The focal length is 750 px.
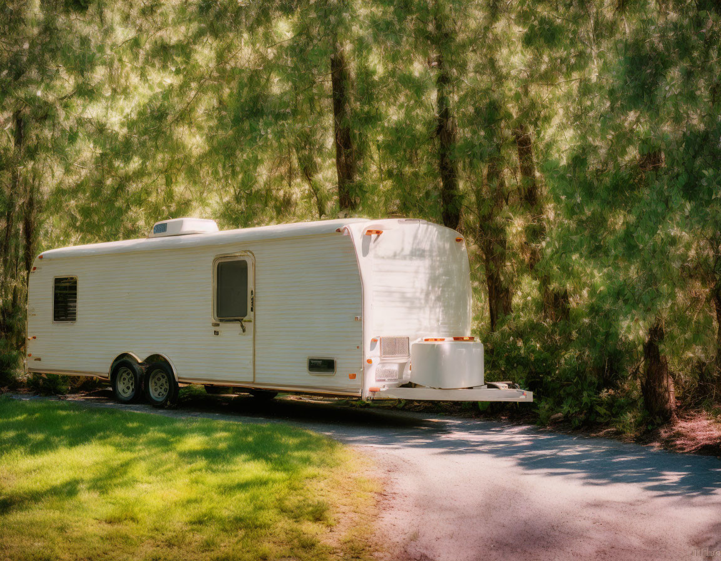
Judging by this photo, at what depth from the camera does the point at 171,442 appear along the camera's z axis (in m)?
8.27

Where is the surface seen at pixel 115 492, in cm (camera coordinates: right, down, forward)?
(-207, 179, 633)

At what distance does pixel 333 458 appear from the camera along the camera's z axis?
26.1 ft

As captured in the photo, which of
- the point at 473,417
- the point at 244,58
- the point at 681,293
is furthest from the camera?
the point at 244,58

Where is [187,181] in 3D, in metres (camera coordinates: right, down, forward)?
(-3.65, -2.09, 15.82)

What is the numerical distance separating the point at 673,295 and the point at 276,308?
5402mm

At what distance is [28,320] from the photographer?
1493 centimetres

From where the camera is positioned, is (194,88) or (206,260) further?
(194,88)

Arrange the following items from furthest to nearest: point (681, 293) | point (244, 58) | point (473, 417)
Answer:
point (244, 58)
point (473, 417)
point (681, 293)

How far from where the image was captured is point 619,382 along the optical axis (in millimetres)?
10547

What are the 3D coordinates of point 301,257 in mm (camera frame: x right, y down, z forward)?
(-842, -338, 10781)

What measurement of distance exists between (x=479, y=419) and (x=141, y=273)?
623cm

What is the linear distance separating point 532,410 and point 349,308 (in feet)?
11.5

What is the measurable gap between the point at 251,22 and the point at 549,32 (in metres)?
5.58

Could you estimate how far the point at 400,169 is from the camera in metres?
13.7

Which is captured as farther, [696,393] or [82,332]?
[82,332]

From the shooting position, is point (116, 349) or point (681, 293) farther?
point (116, 349)

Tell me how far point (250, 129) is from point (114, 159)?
3953 mm

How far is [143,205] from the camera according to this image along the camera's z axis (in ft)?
52.7

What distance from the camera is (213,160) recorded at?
14711 mm

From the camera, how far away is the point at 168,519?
571cm

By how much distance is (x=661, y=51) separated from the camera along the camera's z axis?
8.52 meters

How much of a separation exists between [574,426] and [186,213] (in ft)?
30.8
